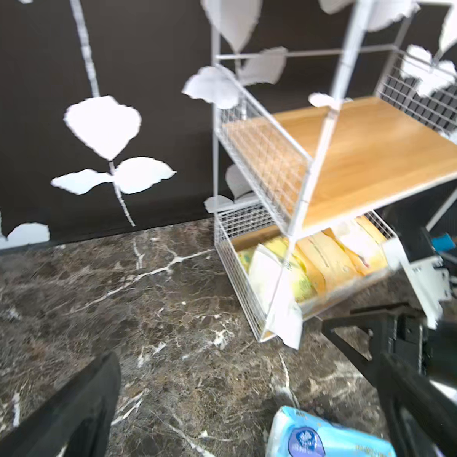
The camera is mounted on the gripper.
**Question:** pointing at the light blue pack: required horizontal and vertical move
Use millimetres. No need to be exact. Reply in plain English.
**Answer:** Roughly 60 millimetres right and 257 millimetres down.

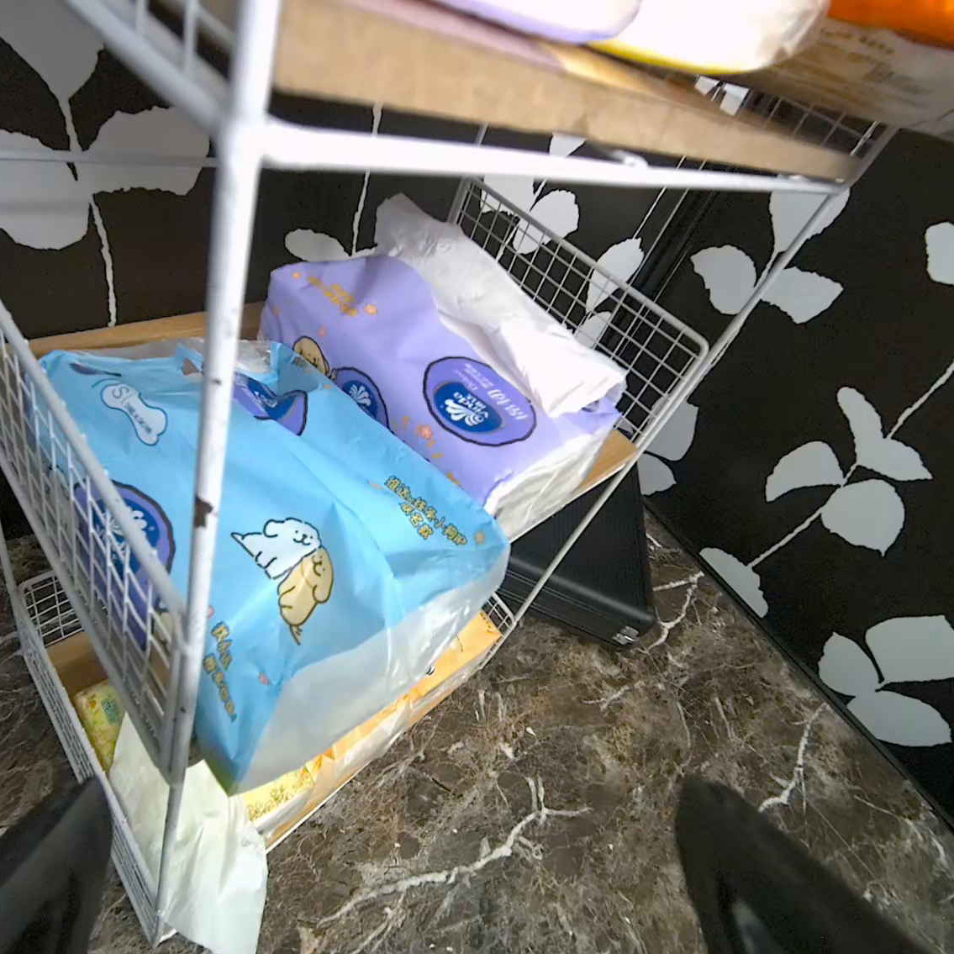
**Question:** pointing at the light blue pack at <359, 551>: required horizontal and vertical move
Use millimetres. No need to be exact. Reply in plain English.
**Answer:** Roughly 12 millimetres left and 2 millimetres up.

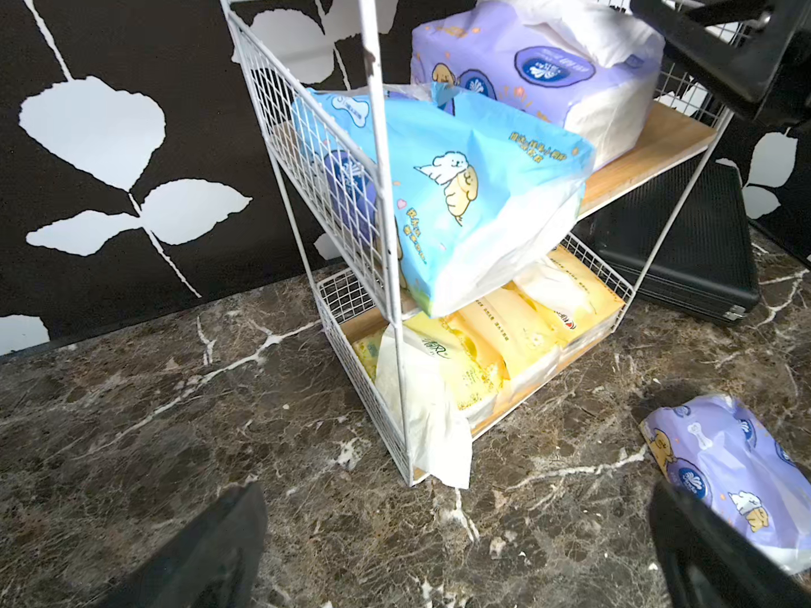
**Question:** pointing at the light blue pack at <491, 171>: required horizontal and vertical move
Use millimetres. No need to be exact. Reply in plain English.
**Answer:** Roughly 12 millimetres right and 55 millimetres up.

